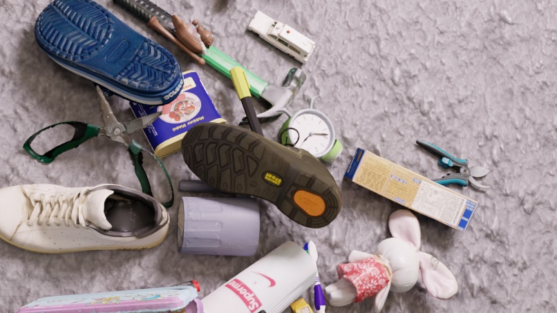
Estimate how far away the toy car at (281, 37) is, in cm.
103.4
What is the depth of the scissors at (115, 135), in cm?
87.9
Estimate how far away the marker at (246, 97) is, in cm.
95.6
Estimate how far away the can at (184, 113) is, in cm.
93.2
